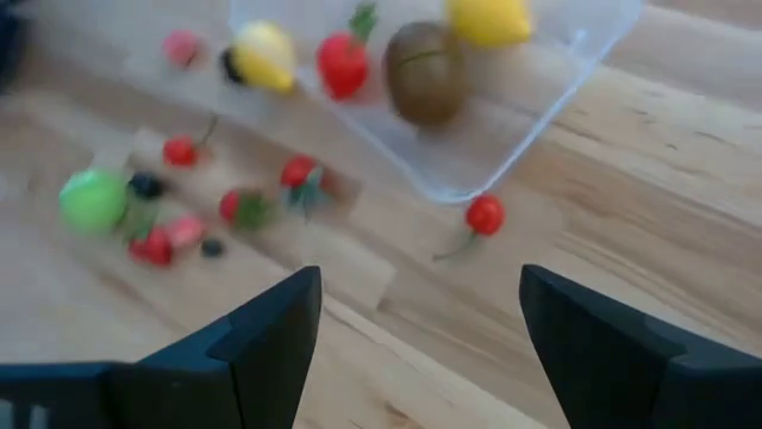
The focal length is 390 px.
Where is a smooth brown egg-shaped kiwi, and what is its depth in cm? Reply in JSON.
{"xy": [424, 61], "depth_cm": 22.8}
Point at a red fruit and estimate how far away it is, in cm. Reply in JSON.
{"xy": [149, 249], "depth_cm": 31.5}
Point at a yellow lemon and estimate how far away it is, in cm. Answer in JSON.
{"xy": [491, 23], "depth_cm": 23.3}
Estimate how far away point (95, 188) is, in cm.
32.6
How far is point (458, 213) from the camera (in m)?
0.274
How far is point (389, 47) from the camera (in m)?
0.244
